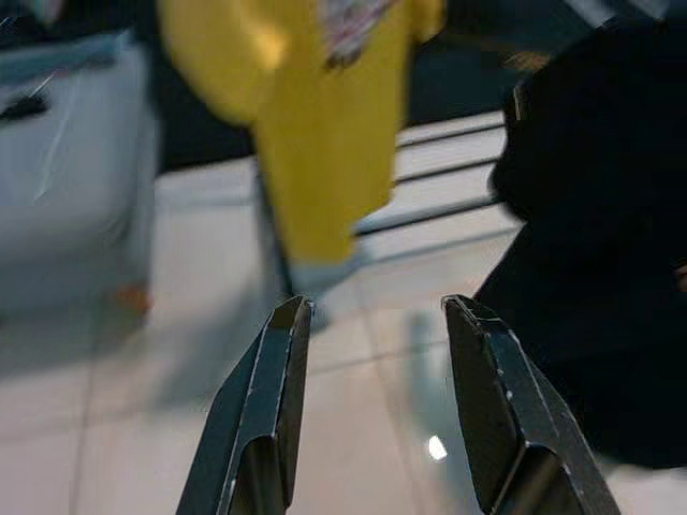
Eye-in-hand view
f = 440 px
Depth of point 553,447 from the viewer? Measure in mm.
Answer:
65mm.
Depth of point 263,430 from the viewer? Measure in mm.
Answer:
68mm.
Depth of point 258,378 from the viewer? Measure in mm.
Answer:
76mm.
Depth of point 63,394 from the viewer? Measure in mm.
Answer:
814mm.
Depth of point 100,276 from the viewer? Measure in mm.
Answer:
747mm.
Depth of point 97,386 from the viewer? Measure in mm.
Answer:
821mm.
